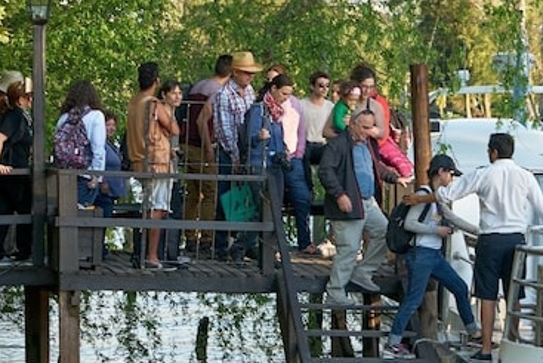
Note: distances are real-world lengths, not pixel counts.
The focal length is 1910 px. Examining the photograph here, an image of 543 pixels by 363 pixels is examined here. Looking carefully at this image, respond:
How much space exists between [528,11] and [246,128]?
7515 millimetres

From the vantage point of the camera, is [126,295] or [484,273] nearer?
[484,273]

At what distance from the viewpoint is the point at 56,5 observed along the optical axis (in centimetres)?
2150

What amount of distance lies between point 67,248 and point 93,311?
12.2m

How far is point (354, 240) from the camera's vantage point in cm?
1683

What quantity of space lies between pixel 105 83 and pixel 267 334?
256 inches

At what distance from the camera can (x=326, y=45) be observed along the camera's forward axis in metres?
21.6

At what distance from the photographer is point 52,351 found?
26.1 meters

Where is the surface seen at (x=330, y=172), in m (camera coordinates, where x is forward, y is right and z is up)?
(16.66, 0.52, 0.08)

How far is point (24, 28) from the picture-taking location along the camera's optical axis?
22.1 metres

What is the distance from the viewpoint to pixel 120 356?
87.5ft

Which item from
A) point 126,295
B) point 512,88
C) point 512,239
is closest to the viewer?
point 512,239

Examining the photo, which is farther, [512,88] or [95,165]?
[512,88]

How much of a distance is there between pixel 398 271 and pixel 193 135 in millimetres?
2573

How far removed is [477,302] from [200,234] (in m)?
2.76

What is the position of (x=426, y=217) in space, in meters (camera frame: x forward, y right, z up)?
(16.48, 1.35, -0.31)

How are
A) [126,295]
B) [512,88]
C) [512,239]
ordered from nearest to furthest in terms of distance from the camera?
[512,239] < [512,88] < [126,295]

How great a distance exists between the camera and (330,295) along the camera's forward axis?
17020mm

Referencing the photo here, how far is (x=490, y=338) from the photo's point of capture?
16715mm

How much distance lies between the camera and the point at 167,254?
17392 mm

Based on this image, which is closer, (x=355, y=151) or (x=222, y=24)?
(x=355, y=151)

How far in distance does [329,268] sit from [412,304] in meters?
1.24

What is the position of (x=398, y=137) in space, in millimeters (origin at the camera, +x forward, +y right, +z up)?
(18812, 1256, 440)
